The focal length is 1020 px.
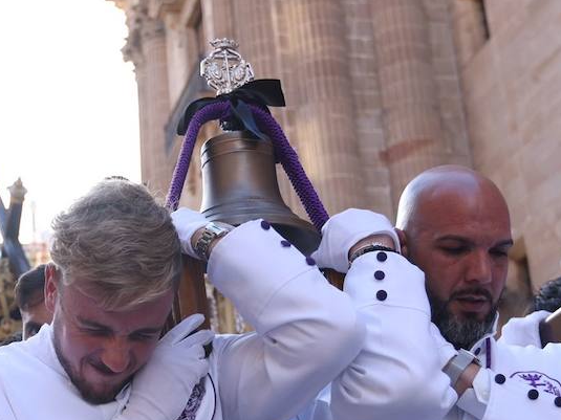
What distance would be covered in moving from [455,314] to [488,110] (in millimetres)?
13061

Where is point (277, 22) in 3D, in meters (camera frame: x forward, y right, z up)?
(16.59, -0.09, 2.93)

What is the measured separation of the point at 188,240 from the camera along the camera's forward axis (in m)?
2.60

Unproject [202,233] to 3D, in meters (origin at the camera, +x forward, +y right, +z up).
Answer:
(2.60, -0.20, -0.06)

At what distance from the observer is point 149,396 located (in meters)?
2.39

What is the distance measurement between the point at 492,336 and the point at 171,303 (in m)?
1.02

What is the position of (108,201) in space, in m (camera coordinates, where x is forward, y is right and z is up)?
(2.47, -0.42, 0.02)

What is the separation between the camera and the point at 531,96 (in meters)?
14.4

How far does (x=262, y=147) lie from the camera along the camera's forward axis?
2.89m

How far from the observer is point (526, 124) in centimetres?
1447

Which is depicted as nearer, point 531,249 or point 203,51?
point 531,249

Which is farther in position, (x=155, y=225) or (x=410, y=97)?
(x=410, y=97)

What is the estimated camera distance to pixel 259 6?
55.4ft

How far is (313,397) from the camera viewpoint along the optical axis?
253 centimetres

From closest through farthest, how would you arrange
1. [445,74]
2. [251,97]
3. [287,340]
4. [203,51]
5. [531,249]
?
1. [287,340]
2. [251,97]
3. [531,249]
4. [445,74]
5. [203,51]

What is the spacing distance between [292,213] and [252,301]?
0.45m

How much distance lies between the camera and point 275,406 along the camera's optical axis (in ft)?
8.33

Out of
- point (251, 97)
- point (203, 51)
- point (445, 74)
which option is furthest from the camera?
point (203, 51)

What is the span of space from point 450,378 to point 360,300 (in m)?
0.31

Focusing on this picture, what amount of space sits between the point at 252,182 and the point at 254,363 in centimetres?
53

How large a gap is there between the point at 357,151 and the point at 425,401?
13.3m

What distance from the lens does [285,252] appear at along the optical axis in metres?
2.53

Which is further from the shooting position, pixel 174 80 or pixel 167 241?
pixel 174 80
